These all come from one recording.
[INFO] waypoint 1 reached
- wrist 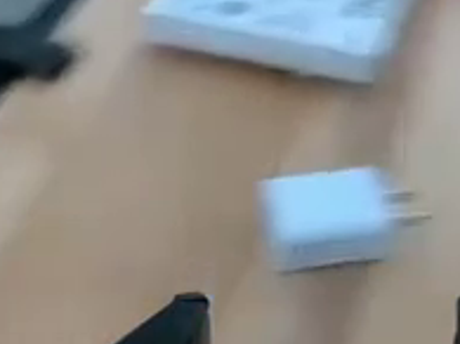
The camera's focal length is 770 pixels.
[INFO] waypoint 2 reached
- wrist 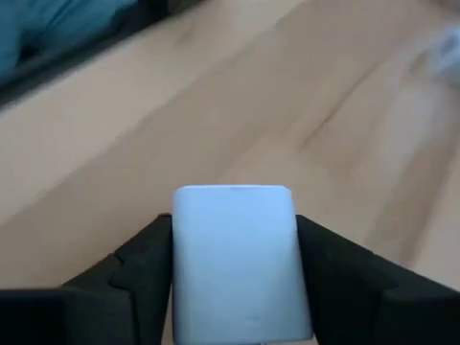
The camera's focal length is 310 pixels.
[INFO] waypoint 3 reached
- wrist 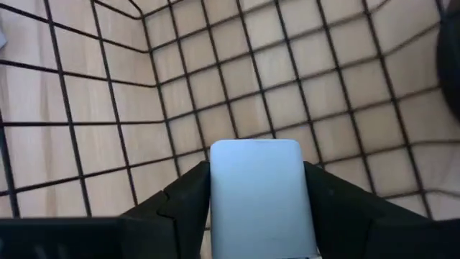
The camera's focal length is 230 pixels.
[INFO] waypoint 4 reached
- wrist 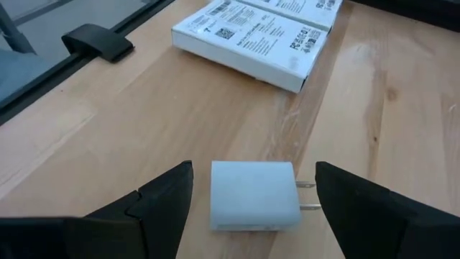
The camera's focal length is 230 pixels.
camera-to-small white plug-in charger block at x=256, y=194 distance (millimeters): 115
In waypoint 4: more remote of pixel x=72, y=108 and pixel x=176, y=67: pixel x=176, y=67
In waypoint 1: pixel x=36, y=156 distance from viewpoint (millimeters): 335
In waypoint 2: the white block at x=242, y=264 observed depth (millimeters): 87
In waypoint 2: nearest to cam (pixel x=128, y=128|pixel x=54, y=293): pixel x=54, y=293
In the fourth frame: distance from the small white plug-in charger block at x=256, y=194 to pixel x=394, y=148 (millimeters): 118
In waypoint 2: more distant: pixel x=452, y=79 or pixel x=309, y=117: pixel x=452, y=79
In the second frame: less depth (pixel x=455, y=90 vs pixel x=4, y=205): pixel x=4, y=205
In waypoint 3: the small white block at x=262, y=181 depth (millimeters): 90
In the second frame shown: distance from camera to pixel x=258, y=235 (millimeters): 91
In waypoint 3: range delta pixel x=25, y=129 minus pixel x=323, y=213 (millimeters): 138
